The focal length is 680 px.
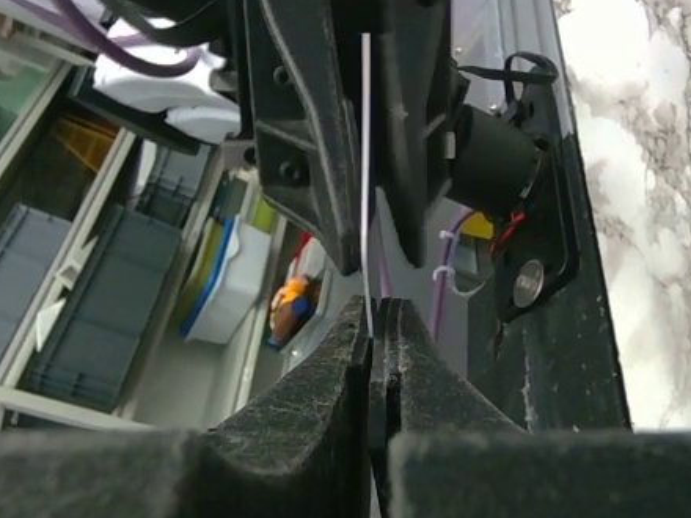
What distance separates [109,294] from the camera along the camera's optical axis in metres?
2.13

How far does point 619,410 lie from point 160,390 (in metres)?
2.19

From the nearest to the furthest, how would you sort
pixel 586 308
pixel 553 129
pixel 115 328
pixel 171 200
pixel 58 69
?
pixel 586 308
pixel 553 129
pixel 115 328
pixel 171 200
pixel 58 69

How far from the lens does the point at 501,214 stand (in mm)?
444

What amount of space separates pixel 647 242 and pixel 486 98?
0.29m

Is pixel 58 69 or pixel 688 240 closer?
pixel 688 240

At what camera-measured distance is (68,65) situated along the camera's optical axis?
2710 mm

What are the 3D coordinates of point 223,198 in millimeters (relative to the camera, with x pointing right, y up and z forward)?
(-454, 233, 2633)

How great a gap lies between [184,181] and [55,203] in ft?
1.43

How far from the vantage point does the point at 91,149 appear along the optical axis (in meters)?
2.62

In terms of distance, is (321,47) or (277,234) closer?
(321,47)

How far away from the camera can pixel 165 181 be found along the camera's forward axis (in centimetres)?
254.0

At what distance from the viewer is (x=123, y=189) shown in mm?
2516

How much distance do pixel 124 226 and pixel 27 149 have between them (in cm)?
54.9

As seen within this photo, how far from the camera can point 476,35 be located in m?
0.66

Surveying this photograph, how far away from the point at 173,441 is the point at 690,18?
395 millimetres

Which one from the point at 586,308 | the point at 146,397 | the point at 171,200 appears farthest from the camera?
the point at 171,200

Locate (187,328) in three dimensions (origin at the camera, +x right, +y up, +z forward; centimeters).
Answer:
(-53.7, -23.7, 243.1)

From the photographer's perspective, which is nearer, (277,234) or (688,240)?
(688,240)

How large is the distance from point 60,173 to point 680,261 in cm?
253.1

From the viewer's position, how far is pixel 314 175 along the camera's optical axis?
0.595ft

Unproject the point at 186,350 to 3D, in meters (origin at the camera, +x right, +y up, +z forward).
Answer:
(-0.544, -0.314, 2.441)

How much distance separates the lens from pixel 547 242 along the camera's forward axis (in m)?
0.40
